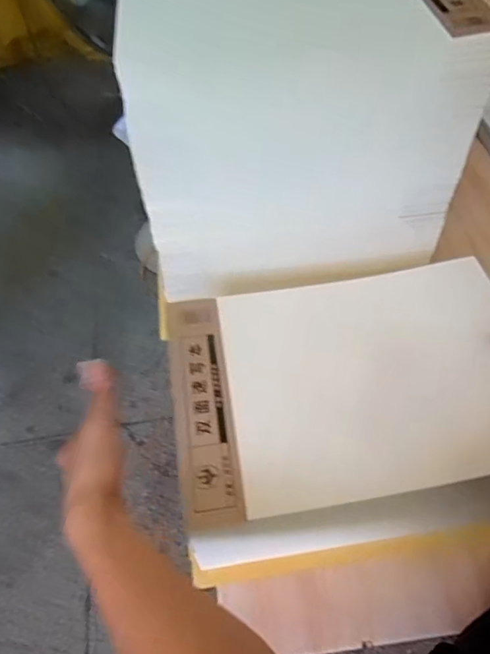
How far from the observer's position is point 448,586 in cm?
52.6

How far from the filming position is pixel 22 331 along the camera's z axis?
5.918ft

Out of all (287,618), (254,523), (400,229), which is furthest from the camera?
(400,229)

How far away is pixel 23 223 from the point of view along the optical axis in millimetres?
1933

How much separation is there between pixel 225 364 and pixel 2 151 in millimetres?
2313

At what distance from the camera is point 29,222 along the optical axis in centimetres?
194.9

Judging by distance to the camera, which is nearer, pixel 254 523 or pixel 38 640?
pixel 254 523

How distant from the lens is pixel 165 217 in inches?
24.14

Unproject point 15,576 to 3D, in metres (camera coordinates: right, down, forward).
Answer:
(-0.590, 0.648, 1.299)

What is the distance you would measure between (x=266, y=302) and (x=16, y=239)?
5.242 ft

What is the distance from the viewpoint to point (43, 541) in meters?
1.335

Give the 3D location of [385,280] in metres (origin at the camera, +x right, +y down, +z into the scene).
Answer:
(0.169, -0.054, 0.599)

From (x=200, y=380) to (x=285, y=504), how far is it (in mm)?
154

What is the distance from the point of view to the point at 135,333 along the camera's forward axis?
1.788 meters

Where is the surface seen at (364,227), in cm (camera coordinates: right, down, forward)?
(15.7, -12.8, 65.7)

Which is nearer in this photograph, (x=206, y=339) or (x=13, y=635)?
(x=206, y=339)

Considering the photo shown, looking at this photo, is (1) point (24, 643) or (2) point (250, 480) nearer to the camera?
(2) point (250, 480)

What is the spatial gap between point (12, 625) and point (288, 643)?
103.7 cm

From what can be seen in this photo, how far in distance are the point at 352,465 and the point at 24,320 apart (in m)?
1.632

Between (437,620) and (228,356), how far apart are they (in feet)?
1.166

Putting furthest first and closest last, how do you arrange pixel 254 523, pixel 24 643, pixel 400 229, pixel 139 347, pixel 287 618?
pixel 139 347
pixel 24 643
pixel 400 229
pixel 287 618
pixel 254 523

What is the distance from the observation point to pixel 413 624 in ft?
1.642

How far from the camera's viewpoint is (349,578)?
0.527m
